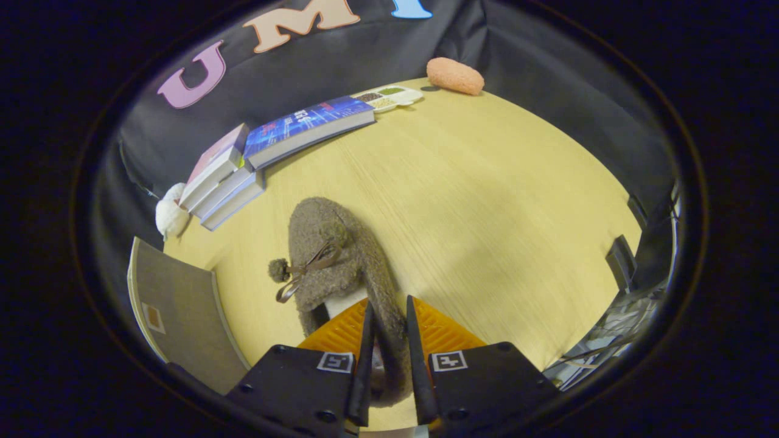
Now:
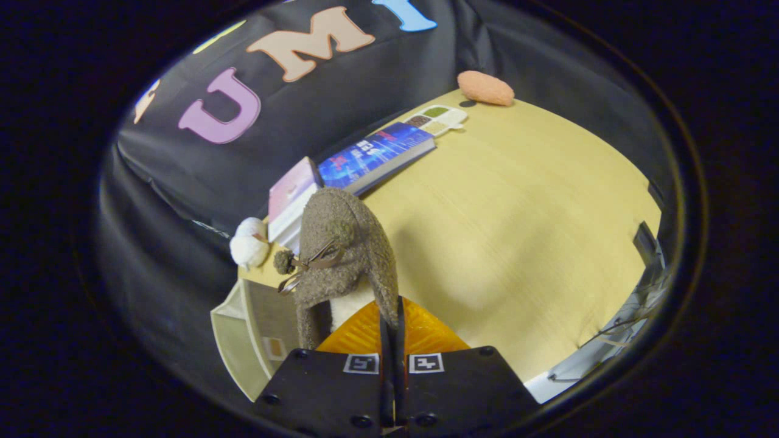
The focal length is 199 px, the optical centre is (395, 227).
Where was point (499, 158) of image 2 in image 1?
[442, 138]
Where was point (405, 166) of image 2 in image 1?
[333, 137]
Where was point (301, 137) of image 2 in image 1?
[249, 104]
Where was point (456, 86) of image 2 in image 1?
[425, 71]
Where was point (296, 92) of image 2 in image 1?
[261, 63]
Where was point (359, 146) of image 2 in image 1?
[295, 114]
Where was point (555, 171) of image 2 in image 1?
[511, 160]
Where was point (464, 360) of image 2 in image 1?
on the gripper
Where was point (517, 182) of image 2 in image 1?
[456, 164]
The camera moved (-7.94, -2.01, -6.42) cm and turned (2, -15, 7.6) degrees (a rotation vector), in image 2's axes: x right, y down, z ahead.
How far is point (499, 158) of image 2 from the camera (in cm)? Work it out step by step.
In image 1: (442, 138)
Lens distortion: too large to triangulate
Estimated depth ≈ 35.9 cm
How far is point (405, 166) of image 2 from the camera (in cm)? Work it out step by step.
In image 1: (333, 137)
Lens distortion: too large to triangulate
Estimated depth ≈ 44.8 cm
